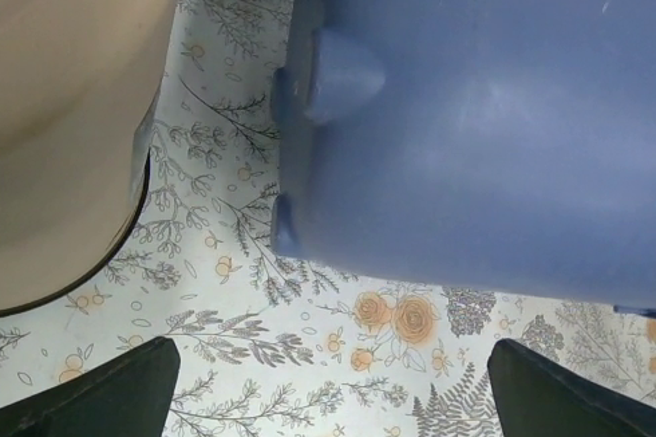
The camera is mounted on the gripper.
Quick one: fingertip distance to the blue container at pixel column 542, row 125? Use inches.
5.3 inches.
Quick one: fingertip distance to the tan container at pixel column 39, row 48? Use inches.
3.8 inches.
